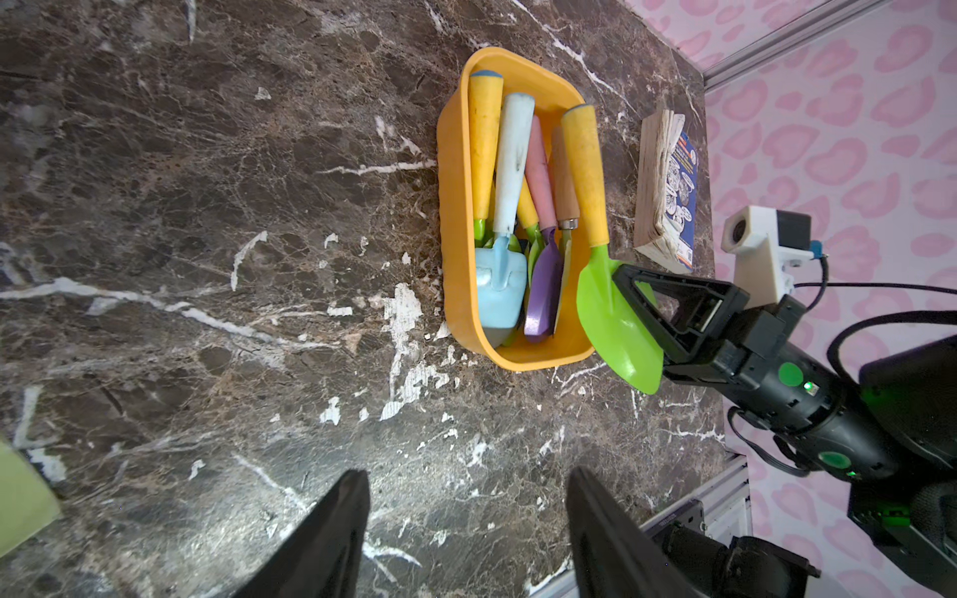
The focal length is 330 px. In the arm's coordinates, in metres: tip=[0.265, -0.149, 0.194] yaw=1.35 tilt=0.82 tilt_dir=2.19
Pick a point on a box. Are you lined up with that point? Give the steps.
Box: pixel (449, 206)
Where the gripper would land, going straight down: (319, 396)
Offset right in the picture: about 0.086 m
Offset up in the picture: about 0.140 m
Picture right, in the arm's axes = (cos(yaw), sin(yaw)) = (cos(1.35), sin(1.35)) = (0.219, 0.976)
Picture up, in the arm's axes = (-sin(yaw), cos(yaw)) = (-0.976, 0.219)
Move = offset right * picture right + offset up * picture up = 0.086 * (0.219, 0.976) + 0.140 * (-0.976, 0.219) = (-0.118, 0.115) m
Goal = tip + move = (0.265, -0.149) + (-0.118, 0.115) = (0.147, -0.034) m
Distance to move = sqrt((-0.118)^2 + 0.115^2) = 0.165 m
Lined up (within 0.02 m)? 0.165 >= 0.02, so no
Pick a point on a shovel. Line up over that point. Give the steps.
Shovel: pixel (587, 187)
Where the gripper would land, going straight down: (319, 396)
Offset right in the picture: about 0.216 m
Offset up in the picture: about 0.174 m
Picture right, in the arm's axes = (cos(yaw), sin(yaw)) = (cos(1.35), sin(1.35)) = (0.219, 0.976)
Picture up, in the arm's axes = (-sin(yaw), cos(yaw)) = (-0.976, 0.219)
Move = offset right * picture right + offset up * picture up = 0.216 * (0.219, 0.976) + 0.174 * (-0.976, 0.219) = (-0.123, 0.249) m
Goal = tip + move = (0.265, -0.149) + (-0.123, 0.249) = (0.142, 0.100) m
Distance to move = sqrt((-0.123)^2 + 0.249^2) = 0.278 m
Already lined up (within 0.02 m)? 0.278 >= 0.02, so no
